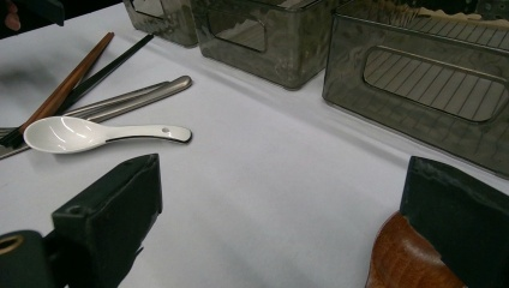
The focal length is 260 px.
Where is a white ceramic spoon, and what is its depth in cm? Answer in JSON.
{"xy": [72, 132], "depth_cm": 22.1}
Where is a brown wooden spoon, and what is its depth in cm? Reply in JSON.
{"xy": [408, 257], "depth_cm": 12.3}
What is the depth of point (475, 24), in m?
0.322
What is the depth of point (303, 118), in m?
0.226
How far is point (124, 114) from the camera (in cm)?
25.3
